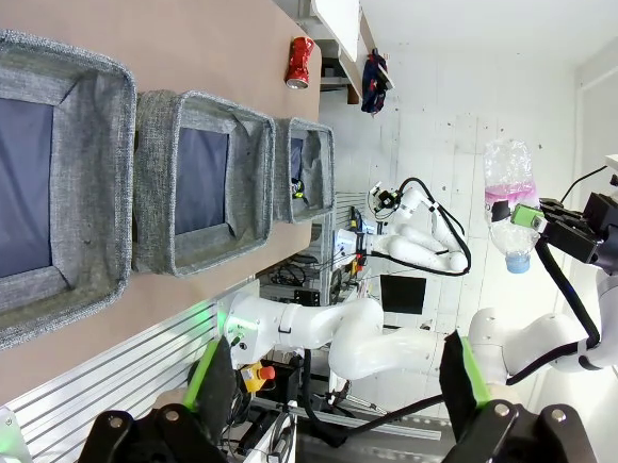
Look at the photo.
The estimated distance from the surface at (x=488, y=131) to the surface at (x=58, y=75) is three hundred ninety-nine centimetres.
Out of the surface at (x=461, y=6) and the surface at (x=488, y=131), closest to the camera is the surface at (x=461, y=6).
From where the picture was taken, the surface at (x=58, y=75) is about twenty-nine centimetres away.
